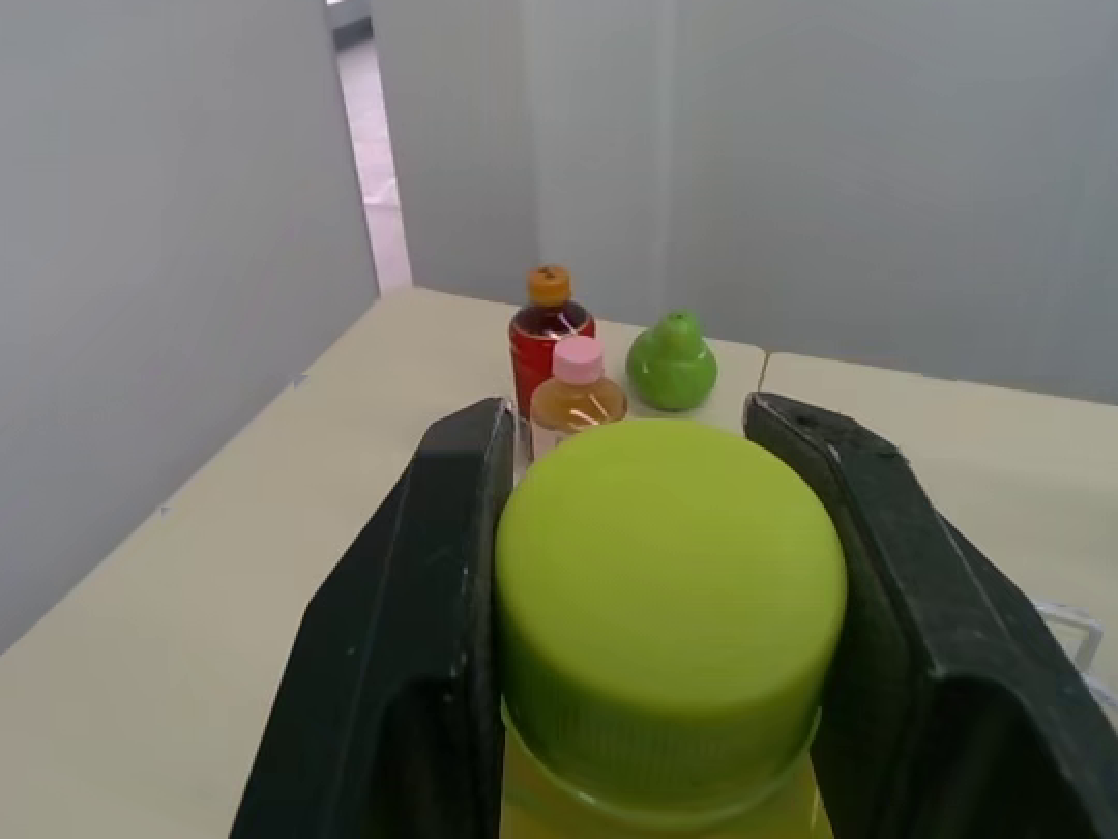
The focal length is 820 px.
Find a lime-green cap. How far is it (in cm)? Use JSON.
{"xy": [669, 610], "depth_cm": 6.6}
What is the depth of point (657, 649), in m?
0.063
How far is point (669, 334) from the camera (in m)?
0.598
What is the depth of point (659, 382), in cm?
60.2
